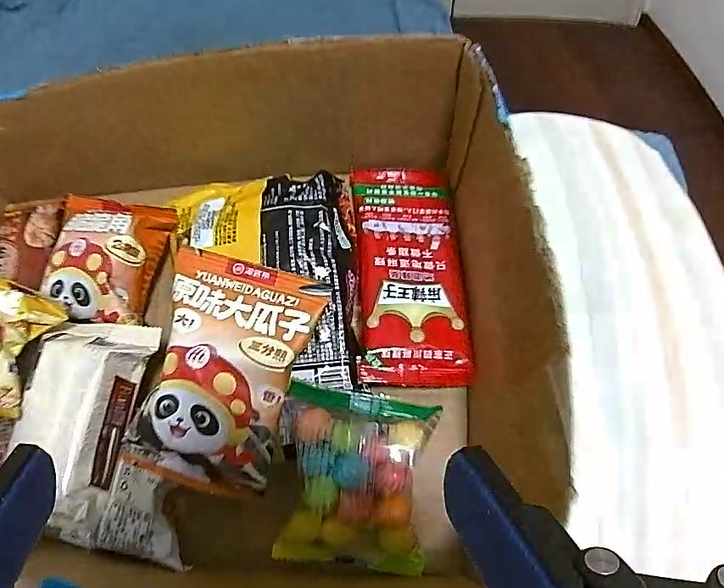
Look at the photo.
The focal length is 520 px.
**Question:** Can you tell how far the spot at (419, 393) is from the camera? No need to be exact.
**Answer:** Close to 27 centimeters.

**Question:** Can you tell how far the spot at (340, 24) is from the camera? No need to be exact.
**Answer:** Close to 90 centimeters.

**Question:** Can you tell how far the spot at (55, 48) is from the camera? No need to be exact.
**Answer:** Close to 94 centimeters.

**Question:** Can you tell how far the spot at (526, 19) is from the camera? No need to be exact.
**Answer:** Close to 168 centimeters.

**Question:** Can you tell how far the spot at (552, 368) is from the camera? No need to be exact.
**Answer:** Close to 18 centimeters.

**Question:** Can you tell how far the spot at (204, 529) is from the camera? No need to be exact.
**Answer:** Close to 25 centimeters.

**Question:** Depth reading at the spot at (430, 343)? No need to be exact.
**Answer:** Depth: 26 centimeters.

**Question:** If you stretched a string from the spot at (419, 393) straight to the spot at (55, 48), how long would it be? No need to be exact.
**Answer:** I'd say 114 centimeters.

